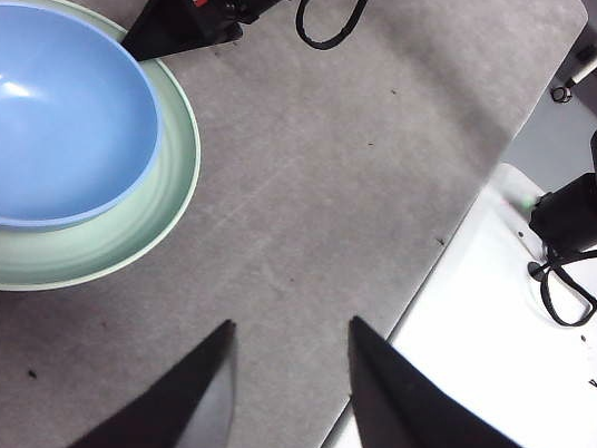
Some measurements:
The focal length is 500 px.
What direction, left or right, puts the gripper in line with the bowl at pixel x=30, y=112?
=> left
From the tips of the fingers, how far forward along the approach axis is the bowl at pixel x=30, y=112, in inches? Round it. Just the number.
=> 8
